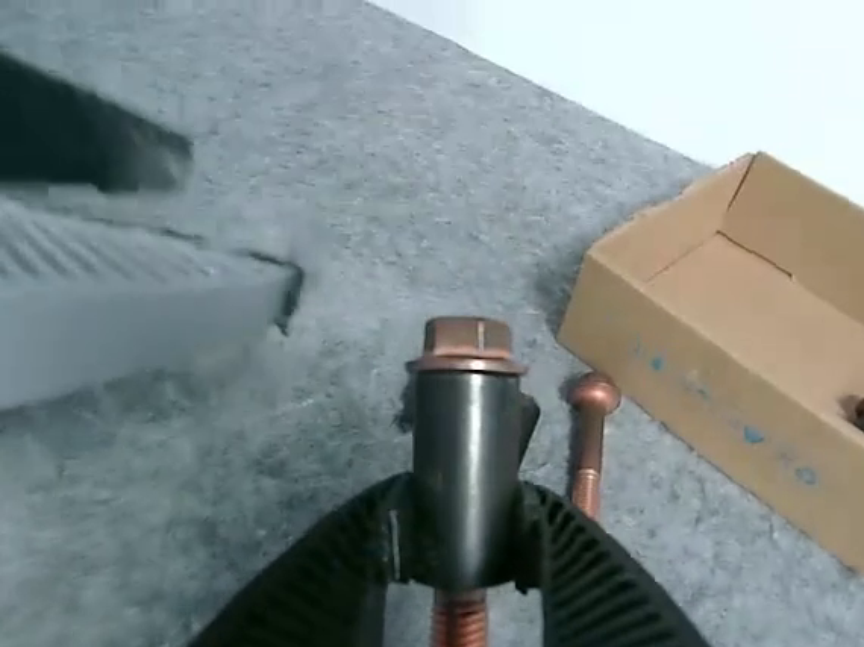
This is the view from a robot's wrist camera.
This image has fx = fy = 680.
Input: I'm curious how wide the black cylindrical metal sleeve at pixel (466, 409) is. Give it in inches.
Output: Maybe 0.7 inches.
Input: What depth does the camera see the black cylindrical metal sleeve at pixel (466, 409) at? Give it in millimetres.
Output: 113 millimetres from the camera.
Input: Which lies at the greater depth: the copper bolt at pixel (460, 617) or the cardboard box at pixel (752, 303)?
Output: The cardboard box is the more distant one.
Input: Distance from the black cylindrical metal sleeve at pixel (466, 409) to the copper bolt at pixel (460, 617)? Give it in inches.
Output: 1.4 inches or so.
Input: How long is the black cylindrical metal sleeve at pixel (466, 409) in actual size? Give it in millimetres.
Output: About 35 millimetres.
